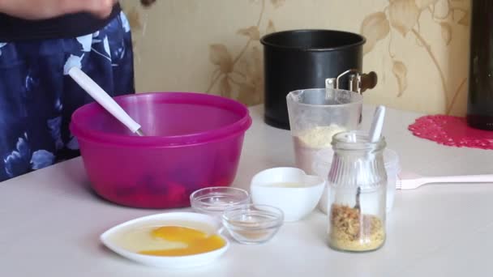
Pixel 404,83 and the pink plastic bowl at 165,147 differ in depth, and the closer of them is the pink plastic bowl at 165,147.
Between the small glass bowl at 252,223 and pixel 23,9, the nearer to the camera turns out to be the small glass bowl at 252,223.
Comparing pixel 259,209 with pixel 251,159, the object at greater depth is pixel 251,159.
